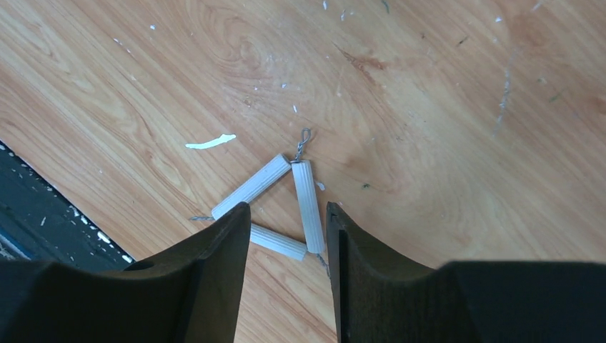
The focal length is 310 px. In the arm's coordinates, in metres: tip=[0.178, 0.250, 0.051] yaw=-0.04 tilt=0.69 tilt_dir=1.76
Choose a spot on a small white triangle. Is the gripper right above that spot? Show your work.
Small white triangle: pixel (251, 187)
Where the gripper would land: (298, 194)
Gap right in the picture ≈ -0.027 m
Gap up in the picture ≈ 0.003 m
Picture right, in the arm's axes = (cos(yaw), sin(yaw)) = (cos(-0.04), sin(-0.04)) = (0.999, -0.040)
Picture up, in the arm's axes = (-sin(yaw), cos(yaw)) = (0.040, 0.999)
Move = gap right * picture right + gap up * picture up = -0.027 * (0.999, -0.040) + 0.003 * (0.040, 0.999) = (-0.027, 0.004) m
New position = tip + move = (0.178, 0.250) + (-0.027, 0.004) = (0.151, 0.254) m
Length of the move = sqrt((-0.027)^2 + 0.004^2) = 0.027 m
Lined up (within 0.02 m)? 0.027 >= 0.02, so no
